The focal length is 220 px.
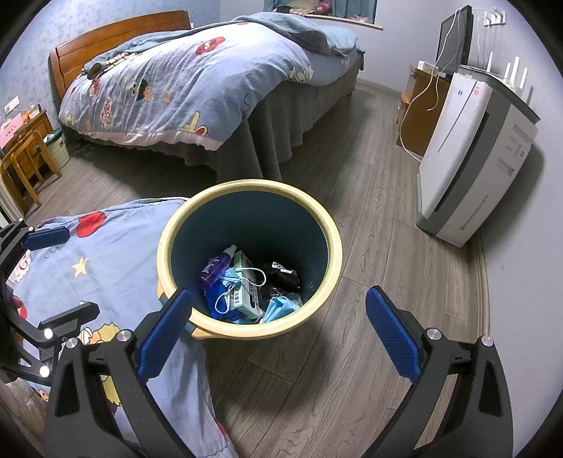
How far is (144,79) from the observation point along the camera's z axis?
1.507 feet

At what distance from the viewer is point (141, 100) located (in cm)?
49.5

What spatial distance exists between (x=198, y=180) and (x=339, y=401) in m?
0.825

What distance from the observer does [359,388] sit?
1.204ft

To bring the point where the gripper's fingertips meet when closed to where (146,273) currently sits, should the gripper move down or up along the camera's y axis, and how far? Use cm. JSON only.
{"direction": "down", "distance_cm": 2.8}

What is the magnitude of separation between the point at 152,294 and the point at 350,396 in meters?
0.448

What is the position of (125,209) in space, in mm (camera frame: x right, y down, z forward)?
(-303, -42, 348)

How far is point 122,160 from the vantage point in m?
0.884

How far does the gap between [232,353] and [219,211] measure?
0.311m

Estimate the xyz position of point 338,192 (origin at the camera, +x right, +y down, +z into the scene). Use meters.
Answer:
(0.217, -0.139, 0.759)

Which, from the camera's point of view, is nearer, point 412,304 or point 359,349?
point 359,349

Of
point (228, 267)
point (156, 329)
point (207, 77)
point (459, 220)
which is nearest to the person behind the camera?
point (156, 329)

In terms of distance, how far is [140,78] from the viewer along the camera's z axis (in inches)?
18.28

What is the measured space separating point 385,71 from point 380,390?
3.027 metres

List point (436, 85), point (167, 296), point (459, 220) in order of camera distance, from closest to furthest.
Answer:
point (167, 296) → point (459, 220) → point (436, 85)

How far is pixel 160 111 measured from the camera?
0.456m

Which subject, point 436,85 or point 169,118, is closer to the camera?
point 169,118

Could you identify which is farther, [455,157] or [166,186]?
[166,186]

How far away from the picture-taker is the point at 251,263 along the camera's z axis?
469 mm

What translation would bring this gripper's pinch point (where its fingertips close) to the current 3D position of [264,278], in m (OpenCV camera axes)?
(-0.029, 0.056, 0.290)

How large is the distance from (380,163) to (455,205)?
461 mm

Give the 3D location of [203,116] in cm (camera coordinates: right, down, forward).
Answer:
(-12.5, -19.1, 30.8)

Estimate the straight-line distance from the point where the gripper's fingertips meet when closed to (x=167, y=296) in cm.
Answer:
17.5

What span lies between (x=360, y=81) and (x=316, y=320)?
3.008 metres

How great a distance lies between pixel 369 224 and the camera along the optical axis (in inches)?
26.30

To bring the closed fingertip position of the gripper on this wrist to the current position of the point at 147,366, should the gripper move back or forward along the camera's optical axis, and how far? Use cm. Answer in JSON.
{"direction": "back", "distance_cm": 7.4}

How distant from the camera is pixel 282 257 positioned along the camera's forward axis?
44.3 centimetres
